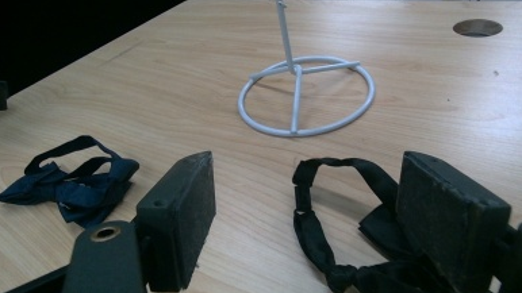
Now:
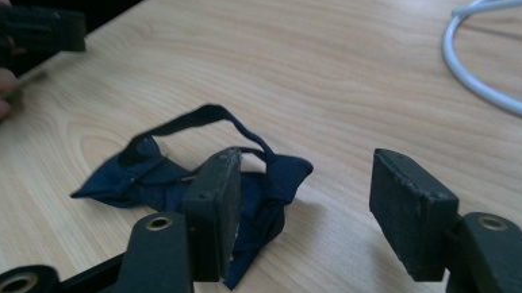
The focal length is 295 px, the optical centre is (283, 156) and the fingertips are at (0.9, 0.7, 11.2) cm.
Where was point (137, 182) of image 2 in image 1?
[37, 184]
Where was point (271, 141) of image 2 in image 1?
[128, 156]
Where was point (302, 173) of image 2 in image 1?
[130, 166]
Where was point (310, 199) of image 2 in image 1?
[142, 183]
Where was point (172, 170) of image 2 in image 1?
[60, 174]
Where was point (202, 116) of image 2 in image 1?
[81, 143]
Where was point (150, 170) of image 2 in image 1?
[46, 175]
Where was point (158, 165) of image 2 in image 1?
[52, 172]
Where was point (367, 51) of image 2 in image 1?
[201, 101]
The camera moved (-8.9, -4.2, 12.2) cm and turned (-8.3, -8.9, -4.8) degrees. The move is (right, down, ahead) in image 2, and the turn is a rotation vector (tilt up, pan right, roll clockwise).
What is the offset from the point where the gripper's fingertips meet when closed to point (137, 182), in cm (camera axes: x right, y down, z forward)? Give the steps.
Same point in image 1: (37, 184)
Lens distortion: small
With the camera's turn undone = (37, 184) rotated by (8.3, 8.9, 4.8) degrees = (106, 124)
Shift in y = 124 - 182 = -58 px
Pixels from centre = 124 - 156 = -32 px
Depth = (focal length * move down - pixels from centre * move ahead) / shift = (295 * (-4.2) - (-32) * 12.2) / (-58) = (-1239 - (-390.4)) / (-58) = -848.6 / (-58) = 14.6 cm
Right of the camera = (x - centre x) * depth / focal length = (137 - 283) * 14.6 / 295 = -7.2 cm
Down from the camera = (y - centre y) * depth / focal length = (182 - 156) * 14.6 / 295 = 1.3 cm
From the fingertips = (right, down, depth) - fingertips = (-7.2, 1.3, 14.6) - (0.9, 0.7, 11.2) = (-8.1, 0.6, 3.4) cm
Between the fingers? no
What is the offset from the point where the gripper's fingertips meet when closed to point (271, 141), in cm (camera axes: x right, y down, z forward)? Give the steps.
Same point in image 1: (128, 156)
Lens distortion: small
With the camera's turn undone = (128, 156) rotated by (8.3, 8.9, 4.8) degrees = (183, 104)
Shift in x = 183 - 271 = -88 px
Pixels from centre = 183 - 283 = -100 px
Depth = (focal length * move right - pixels from centre * move ahead) / shift = (295 * (-8.9) - (-100) * 12.2) / (-88) = (-2625.5 - (-1220)) / (-88) = -1405.5 / (-88) = 16.0 cm
Right of the camera = (x - centre x) * depth / focal length = (271 - 283) * 16.0 / 295 = -0.7 cm
Down from the camera = (y - centre y) * depth / focal length = (141 - 156) * 16.0 / 295 = -0.8 cm
From the fingertips = (right, down, depth) - fingertips = (-0.7, -0.8, 16.0) - (0.9, 0.7, 11.2) = (-1.6, -1.5, 4.8) cm
Between the fingers? no
